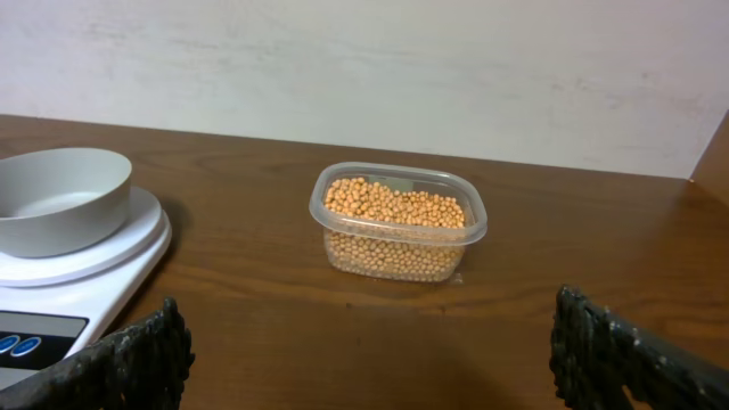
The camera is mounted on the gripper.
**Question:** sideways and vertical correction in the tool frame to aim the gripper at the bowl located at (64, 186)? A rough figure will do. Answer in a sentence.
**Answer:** The in-plane displacement from the gripper axis to the bowl located at (64, 186) amounts to 28 cm left and 6 cm down.

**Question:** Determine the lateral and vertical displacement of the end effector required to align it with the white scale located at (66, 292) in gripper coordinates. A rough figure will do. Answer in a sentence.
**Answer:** In the tool frame, pointing the fingers straight at the white scale located at (66, 292) calls for a shift of 22 cm left and 11 cm down.

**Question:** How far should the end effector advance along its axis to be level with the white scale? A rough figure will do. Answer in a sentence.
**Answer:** In the gripper's forward direction, the gap from the tips to the white scale measures 15 cm.

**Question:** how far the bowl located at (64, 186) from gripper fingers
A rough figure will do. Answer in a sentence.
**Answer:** Right now, the bowl located at (64, 186) is 38 cm from the gripper tips.

